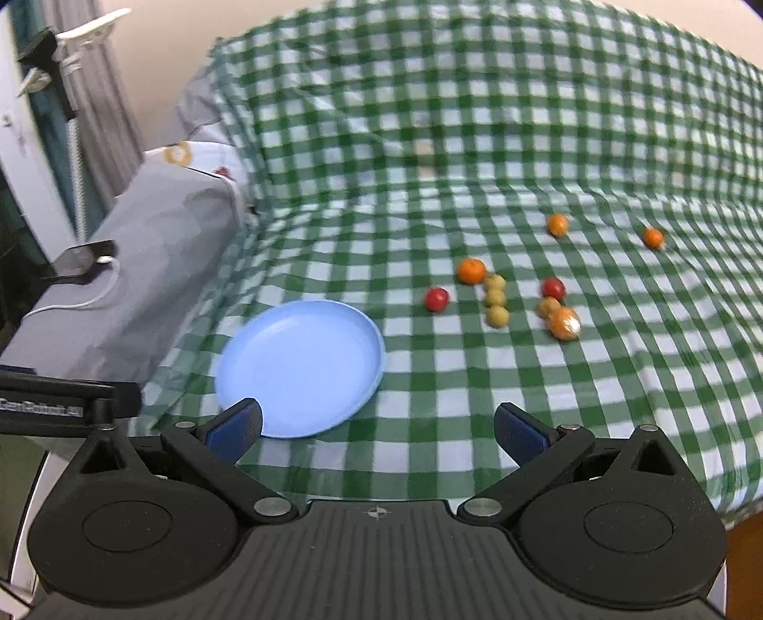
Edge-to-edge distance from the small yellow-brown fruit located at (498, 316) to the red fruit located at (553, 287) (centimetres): 7.2
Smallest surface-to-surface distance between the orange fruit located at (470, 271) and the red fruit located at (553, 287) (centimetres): 8.1
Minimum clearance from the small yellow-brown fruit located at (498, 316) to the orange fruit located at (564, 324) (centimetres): 5.0
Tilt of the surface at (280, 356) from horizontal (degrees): 4
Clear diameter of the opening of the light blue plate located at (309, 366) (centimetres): 18.8
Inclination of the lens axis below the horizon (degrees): 45
